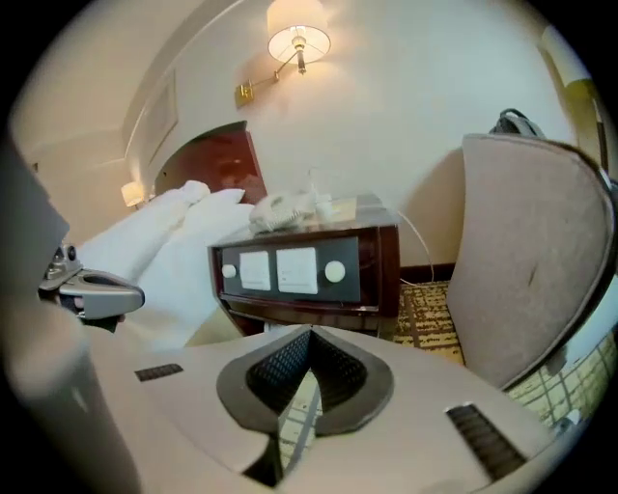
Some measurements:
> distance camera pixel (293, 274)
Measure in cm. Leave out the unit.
29.5
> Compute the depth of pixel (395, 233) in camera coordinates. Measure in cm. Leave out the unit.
21.7
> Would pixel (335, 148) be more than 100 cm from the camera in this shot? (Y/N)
N.
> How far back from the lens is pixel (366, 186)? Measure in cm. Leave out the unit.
59.8
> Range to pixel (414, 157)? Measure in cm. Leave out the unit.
47.6
